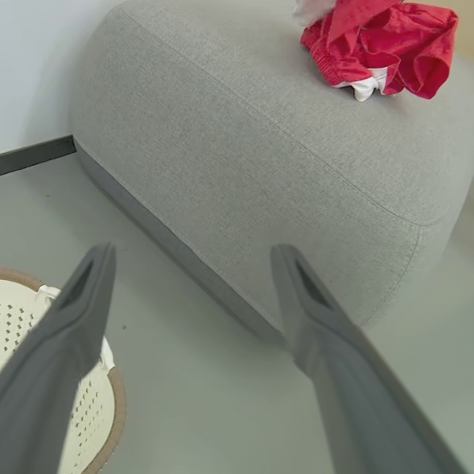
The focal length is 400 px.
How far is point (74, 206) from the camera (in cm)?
68.1
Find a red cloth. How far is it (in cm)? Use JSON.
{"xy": [378, 41], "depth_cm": 47.3}
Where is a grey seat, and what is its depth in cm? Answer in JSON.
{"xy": [242, 156], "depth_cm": 45.8}
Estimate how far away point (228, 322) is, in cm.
62.8
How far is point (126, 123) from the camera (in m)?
0.544
